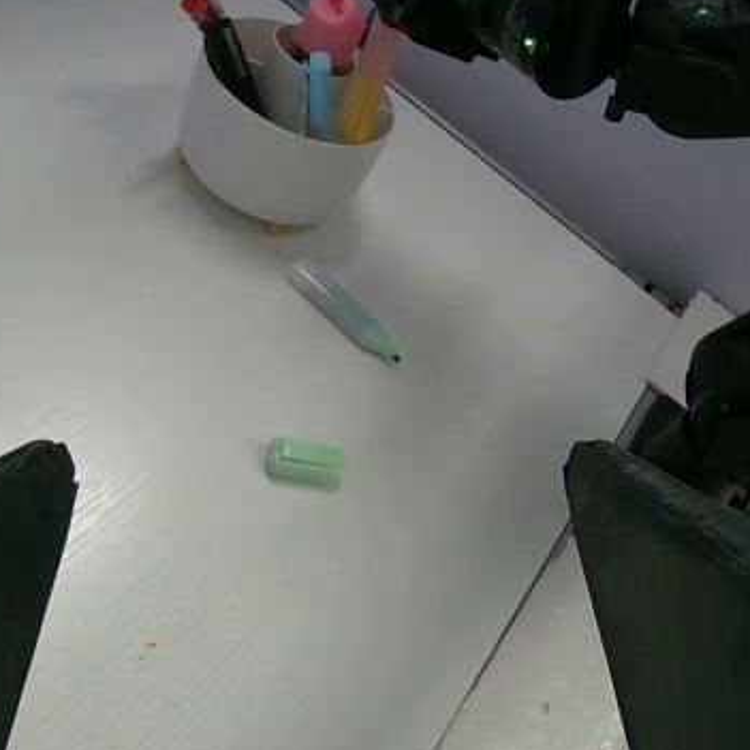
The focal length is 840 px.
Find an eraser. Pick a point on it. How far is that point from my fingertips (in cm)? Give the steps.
Where the fingertips would meet: pixel (317, 455), depth ≈ 14.9 cm
Eraser: pixel (304, 460), depth ≈ 49.6 cm
Forward = object depth - fingertip depth = 49.6 - 14.9 = 34.7 cm
Right of the fingertips ≈ -2.1 cm
Down from the fingertips ≈ 4.1 cm
Total distance = √(forward² + right² + down²) = √(34.7² + (-2.1)² + 4.1²) = 35.0 cm
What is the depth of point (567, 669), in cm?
49.3
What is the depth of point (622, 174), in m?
0.830
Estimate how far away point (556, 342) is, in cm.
69.4
